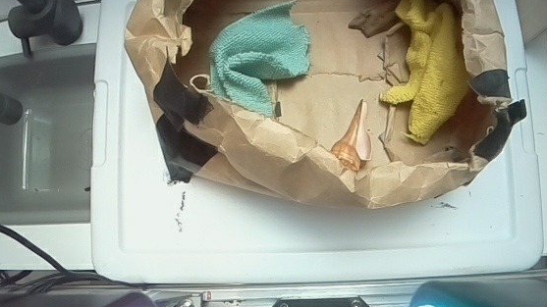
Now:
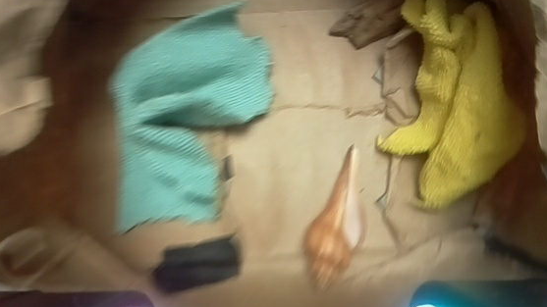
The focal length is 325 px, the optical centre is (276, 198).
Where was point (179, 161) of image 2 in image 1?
[248, 97]
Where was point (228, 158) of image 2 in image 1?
[278, 103]
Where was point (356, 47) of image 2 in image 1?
[366, 36]
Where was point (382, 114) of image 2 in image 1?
[383, 79]
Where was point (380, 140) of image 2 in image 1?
[381, 95]
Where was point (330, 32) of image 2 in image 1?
[349, 26]
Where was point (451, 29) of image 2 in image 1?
[426, 20]
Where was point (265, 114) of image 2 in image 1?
[305, 75]
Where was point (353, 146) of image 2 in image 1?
[363, 99]
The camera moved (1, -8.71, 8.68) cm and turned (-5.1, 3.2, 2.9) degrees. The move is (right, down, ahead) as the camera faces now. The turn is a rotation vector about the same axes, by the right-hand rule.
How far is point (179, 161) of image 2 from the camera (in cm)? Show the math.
In image 1: (248, 97)
Lens distortion: small
Without the rotation = (248, 97) rotated by (5.1, -3.2, -2.9) degrees = (222, 66)
Disparity in y = 66 - 161 = -95 px
Pixels from centre = 66 - 198 = -132 px
Depth = (focal length * move down - pixels from centre * move ahead) / disparity = (325 * (-8.71) - (-132) * 8.68) / (-95) = (-2830.75 - (-1145.76)) / (-95) = -1684.99 / (-95) = 17.7 cm
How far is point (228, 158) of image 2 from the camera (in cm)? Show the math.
In image 1: (278, 103)
Lens distortion: small
Without the rotation = (278, 103) rotated by (5.1, -3.2, -2.9) degrees = (254, 71)
Disparity in y = 71 - 158 = -87 px
Pixels from centre = 71 - 198 = -127 px
Depth = (focal length * move down - pixels from centre * move ahead) / disparity = (325 * (-8.71) - (-127) * 8.68) / (-87) = (-2830.75 - (-1102.36)) / (-87) = -1728.39 / (-87) = 19.9 cm
